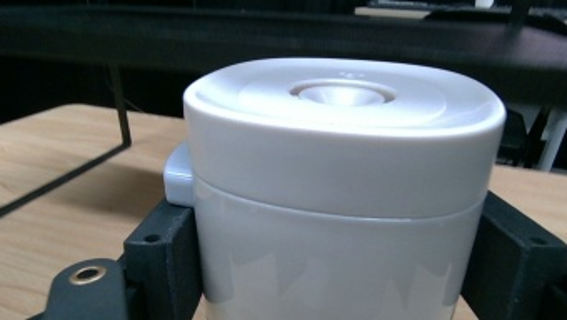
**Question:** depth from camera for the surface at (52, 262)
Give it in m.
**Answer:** 0.265 metres.

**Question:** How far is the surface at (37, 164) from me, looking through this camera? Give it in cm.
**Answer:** 40.4 centimetres.

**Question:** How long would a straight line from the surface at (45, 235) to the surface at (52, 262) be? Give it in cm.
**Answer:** 3.8 centimetres.

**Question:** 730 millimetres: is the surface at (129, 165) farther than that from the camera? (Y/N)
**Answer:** N.

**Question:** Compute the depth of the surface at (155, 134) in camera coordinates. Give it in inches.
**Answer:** 19.4 inches.

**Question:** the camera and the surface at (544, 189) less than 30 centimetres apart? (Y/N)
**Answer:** N.

